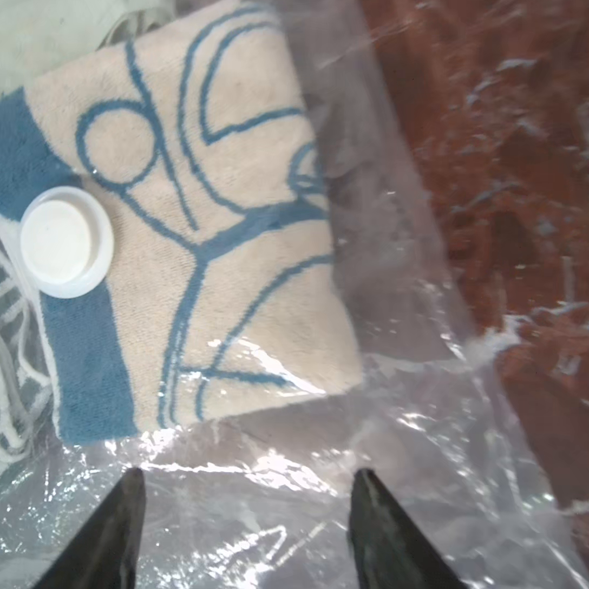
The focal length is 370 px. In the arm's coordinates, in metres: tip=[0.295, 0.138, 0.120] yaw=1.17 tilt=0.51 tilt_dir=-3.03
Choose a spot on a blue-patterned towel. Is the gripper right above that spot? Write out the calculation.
Blue-patterned towel: at (215, 230)
Spot straight below the gripper: (290, 397)
Gap right in the picture ≈ -0.033 m
Gap up in the picture ≈ 0.067 m
Picture right, in the arm's axes = (cos(yaw), sin(yaw)) = (cos(1.17), sin(1.17)) = (0.390, 0.921)
Picture up, in the arm's axes = (-sin(yaw), cos(yaw)) = (-0.921, 0.390)
Move = gap right · picture right + gap up · picture up = -0.033 · (0.390, 0.921) + 0.067 · (-0.921, 0.390) = (-0.075, -0.004) m
Goal = tip + move = (0.295, 0.138) + (-0.075, -0.004) = (0.220, 0.134) m
Distance to move = √((-0.075)² + (-0.004)²) = 0.075 m
Lined up (within 0.02 m)? 0.075 ≥ 0.02, so no
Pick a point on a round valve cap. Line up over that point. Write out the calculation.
Round valve cap: at (64, 241)
Spot straight below the gripper: (290, 397)
Gap right in the picture ≈ -0.094 m
Gap up in the picture ≈ 0.062 m
Picture right, in the arm's axes = (cos(yaw), sin(yaw)) = (cos(1.17), sin(1.17)) = (0.390, 0.921)
Picture up, in the arm's axes = (-sin(yaw), cos(yaw)) = (-0.921, 0.390)
Move = gap right · picture right + gap up · picture up = -0.094 · (0.390, 0.921) + 0.062 · (-0.921, 0.390) = (-0.094, -0.062) m
Goal = tip + move = (0.295, 0.138) + (-0.094, -0.062) = (0.201, 0.076) m
Distance to move = √((-0.094)² + (-0.062)²) = 0.113 m
Lined up to begin with (within 0.02 m)? 0.113 ≥ 0.02, so no
